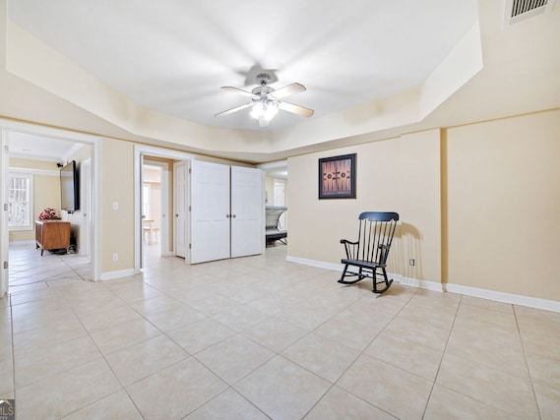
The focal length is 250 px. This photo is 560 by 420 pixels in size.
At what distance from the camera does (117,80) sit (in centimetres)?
281

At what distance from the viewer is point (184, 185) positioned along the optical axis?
5.19 metres

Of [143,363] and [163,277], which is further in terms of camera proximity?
[163,277]

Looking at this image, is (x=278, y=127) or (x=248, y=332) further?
(x=278, y=127)

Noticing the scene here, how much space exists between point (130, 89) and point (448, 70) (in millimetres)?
3625

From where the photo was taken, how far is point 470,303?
3.10 metres

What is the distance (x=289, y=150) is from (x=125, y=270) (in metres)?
3.63

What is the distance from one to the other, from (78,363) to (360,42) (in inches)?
138

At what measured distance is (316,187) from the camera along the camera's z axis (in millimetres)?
4913

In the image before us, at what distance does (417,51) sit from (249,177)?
400cm

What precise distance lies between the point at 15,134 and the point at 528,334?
28.3 ft

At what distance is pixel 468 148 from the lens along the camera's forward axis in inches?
134

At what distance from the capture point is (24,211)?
687 centimetres

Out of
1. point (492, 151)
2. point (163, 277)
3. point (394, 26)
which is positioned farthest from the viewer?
point (163, 277)

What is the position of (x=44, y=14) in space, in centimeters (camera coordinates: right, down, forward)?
(-184, -153, 181)

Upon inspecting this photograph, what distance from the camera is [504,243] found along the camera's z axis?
10.5 feet

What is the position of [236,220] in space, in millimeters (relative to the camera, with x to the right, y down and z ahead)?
(-1017, 246, 5566)

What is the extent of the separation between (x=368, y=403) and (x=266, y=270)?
3.09m

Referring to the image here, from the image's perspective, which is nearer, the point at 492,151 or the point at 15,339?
the point at 15,339

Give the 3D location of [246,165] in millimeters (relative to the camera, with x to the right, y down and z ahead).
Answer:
(-867, -1112, 6102)

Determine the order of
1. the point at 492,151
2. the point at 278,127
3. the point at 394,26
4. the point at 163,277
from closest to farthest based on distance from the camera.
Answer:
the point at 394,26
the point at 492,151
the point at 163,277
the point at 278,127

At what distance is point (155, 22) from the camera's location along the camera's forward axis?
195 cm

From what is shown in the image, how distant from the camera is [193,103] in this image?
3538 millimetres
